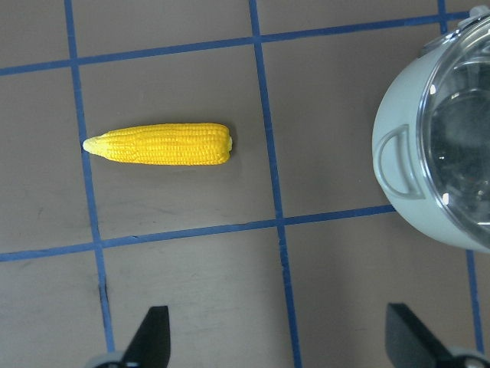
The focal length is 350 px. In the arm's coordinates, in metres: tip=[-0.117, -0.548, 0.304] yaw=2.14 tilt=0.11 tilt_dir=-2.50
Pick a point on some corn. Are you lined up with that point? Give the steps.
Corn: pixel (201, 143)
Going straight down, the gripper lands at: (259, 230)
Offset right in the picture ≈ -0.066 m
Offset up in the picture ≈ 0.108 m
Picture right, in the arm's axes = (cos(yaw), sin(yaw)) = (cos(2.14), sin(2.14)) = (-0.539, 0.842)
Picture up, in the arm's axes = (-sin(yaw), cos(yaw)) = (-0.842, -0.539)
Move = offset right × picture right + offset up × picture up = -0.066 × (-0.539, 0.842) + 0.108 × (-0.842, -0.539) = (-0.055, -0.114) m
Goal = tip + move = (-0.117, -0.548) + (-0.055, -0.114) = (-0.172, -0.662) m
Distance to move = √((-0.055)² + (-0.114)²) = 0.127 m
Lined up (within 0.02 m)? 0.127 ≥ 0.02, so no
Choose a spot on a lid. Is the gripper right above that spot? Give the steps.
Lid: pixel (453, 123)
Going straight down, the gripper lands at: (259, 230)
Offset right in the picture ≈ 0.226 m
Offset up in the picture ≈ 0.129 m
Picture right, in the arm's axes = (cos(yaw), sin(yaw)) = (cos(2.14), sin(2.14)) = (-0.539, 0.842)
Picture up, in the arm's axes = (-sin(yaw), cos(yaw)) = (-0.842, -0.539)
Move = offset right × picture right + offset up × picture up = 0.226 × (-0.539, 0.842) + 0.129 × (-0.842, -0.539) = (-0.230, 0.121) m
Goal = tip + move = (-0.117, -0.548) + (-0.230, 0.121) = (-0.347, -0.427) m
Distance to move = √((-0.230)² + 0.121²) = 0.260 m
Lined up (within 0.02 m)? 0.260 ≥ 0.02, so no
